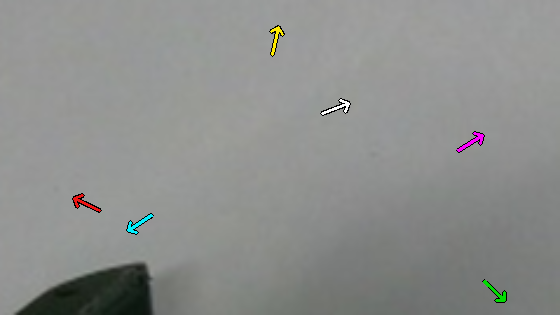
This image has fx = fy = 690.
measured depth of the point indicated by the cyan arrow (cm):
12.4
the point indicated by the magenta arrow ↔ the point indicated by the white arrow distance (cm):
2.5
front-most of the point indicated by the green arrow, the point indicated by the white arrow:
point indicated by the green arrow
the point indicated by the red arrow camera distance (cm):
12.9
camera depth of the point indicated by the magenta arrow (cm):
12.0
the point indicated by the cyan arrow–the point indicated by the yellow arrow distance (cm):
4.9
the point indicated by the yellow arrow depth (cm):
14.2
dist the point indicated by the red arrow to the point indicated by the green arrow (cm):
7.6
